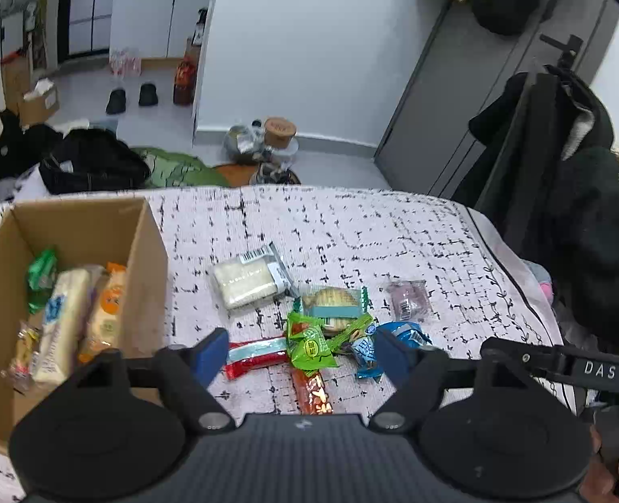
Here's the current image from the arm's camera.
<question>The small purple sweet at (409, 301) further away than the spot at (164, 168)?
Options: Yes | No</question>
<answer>No</answer>
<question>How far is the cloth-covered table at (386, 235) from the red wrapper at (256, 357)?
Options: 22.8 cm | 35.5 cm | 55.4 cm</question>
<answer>22.8 cm</answer>
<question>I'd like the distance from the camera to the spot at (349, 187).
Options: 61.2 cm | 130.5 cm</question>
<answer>130.5 cm</answer>
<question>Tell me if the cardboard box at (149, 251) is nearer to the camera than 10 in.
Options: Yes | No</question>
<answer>Yes</answer>
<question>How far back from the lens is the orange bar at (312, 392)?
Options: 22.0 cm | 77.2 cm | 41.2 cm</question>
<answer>22.0 cm</answer>
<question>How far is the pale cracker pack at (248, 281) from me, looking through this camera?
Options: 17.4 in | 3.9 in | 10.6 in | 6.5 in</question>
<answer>10.6 in</answer>
